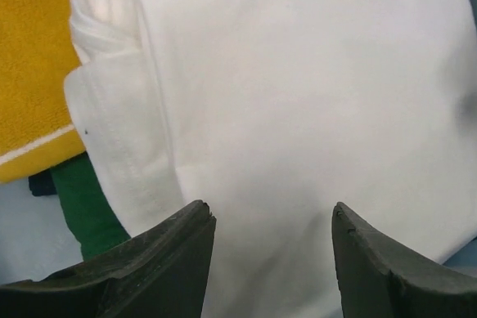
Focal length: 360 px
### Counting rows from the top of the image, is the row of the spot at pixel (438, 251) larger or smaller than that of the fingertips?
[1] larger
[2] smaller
[1] larger

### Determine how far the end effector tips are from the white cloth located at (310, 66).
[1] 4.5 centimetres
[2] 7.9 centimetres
[2] 7.9 centimetres

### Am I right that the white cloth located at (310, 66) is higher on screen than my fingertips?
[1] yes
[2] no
[1] yes

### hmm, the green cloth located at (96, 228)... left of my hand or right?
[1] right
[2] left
[2] left

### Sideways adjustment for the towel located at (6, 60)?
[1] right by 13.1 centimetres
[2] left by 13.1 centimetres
[2] left by 13.1 centimetres

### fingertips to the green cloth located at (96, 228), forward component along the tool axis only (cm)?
0.8 centimetres.

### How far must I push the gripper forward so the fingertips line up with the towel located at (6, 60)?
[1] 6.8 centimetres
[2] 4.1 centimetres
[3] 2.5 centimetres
[1] 6.8 centimetres

